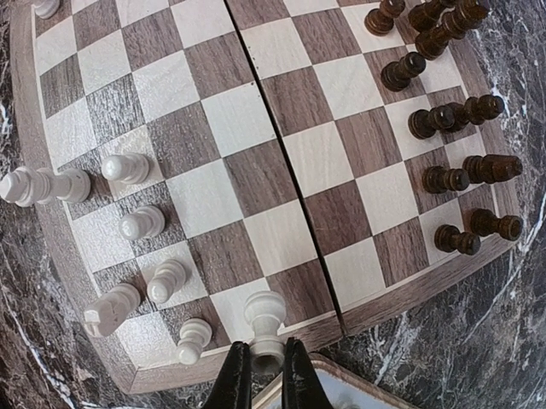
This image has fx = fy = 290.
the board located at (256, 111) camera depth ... 135 mm
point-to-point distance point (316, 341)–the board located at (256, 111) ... 123 mm
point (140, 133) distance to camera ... 134 mm
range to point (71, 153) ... 133 mm
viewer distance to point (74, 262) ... 137 mm
